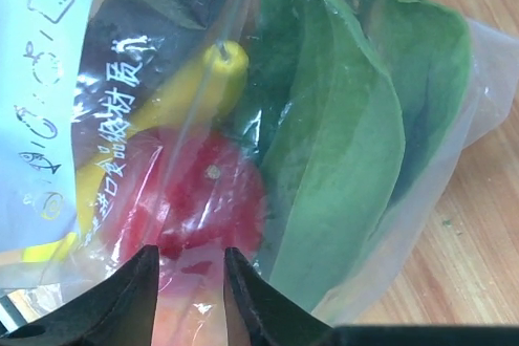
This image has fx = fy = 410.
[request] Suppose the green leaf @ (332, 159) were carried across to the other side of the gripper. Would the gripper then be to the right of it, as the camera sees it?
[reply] yes
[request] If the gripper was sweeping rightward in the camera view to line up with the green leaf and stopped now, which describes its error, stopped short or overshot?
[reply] stopped short
